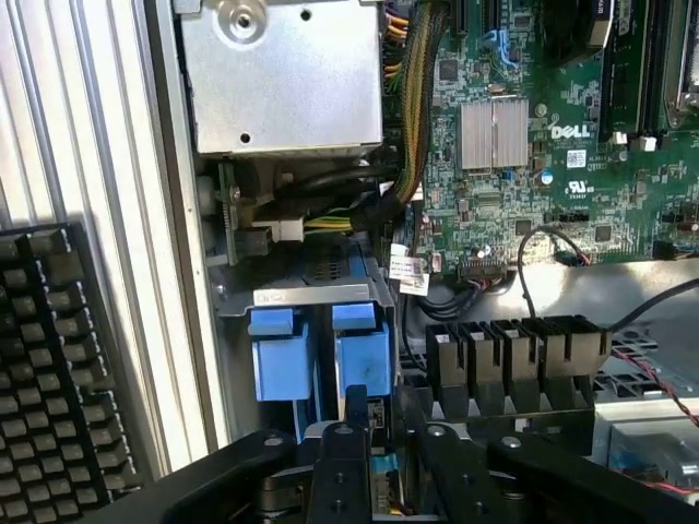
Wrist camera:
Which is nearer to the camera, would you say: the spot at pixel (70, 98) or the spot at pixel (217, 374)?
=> the spot at pixel (217, 374)
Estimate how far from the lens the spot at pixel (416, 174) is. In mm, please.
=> 219 millimetres
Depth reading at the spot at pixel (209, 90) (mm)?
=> 141 millimetres
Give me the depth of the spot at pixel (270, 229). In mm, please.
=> 187 millimetres
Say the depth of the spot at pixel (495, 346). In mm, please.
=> 244 millimetres
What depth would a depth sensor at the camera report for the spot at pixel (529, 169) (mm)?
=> 295 millimetres
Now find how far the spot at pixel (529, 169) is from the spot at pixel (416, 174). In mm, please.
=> 119 millimetres
